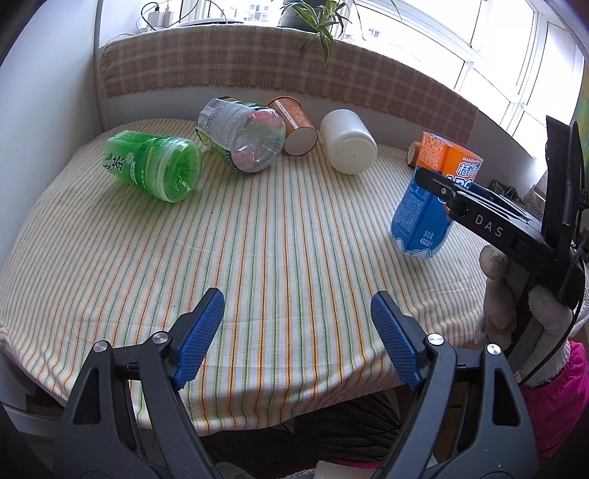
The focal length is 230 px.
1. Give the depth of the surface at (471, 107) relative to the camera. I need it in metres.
0.384
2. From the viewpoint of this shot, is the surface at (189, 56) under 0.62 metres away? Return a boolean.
True
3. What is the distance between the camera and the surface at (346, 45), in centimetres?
30.6
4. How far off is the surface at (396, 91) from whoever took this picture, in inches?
14.9
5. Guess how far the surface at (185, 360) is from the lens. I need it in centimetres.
6.3
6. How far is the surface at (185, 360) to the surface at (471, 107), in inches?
27.4
